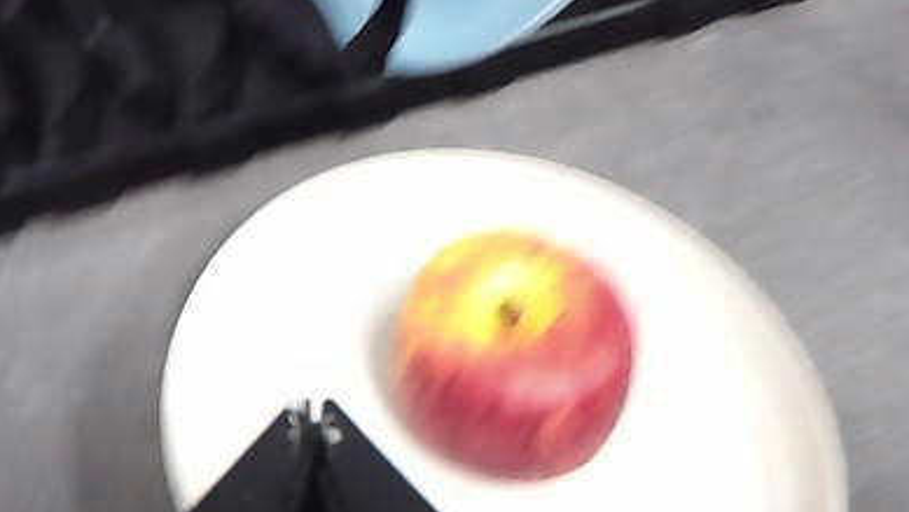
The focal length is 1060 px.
Q1. Quick one: depth of the apple at (515, 335)? I need it in cm. Round it.
A1. Roughly 30cm

Q2. Wider than 10cm? I mean the apple at (515, 335).
A2. No

